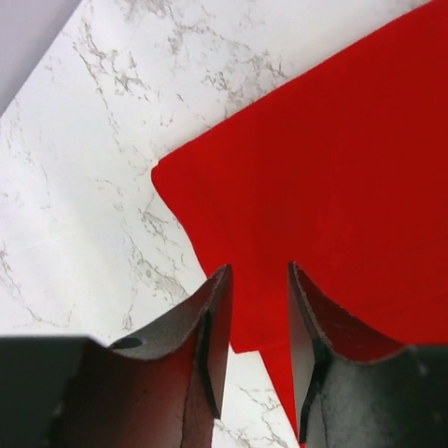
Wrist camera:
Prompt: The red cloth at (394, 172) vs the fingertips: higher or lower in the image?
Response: higher

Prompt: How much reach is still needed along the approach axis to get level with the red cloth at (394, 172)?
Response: approximately 3.3 cm

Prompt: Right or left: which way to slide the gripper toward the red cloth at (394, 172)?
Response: right

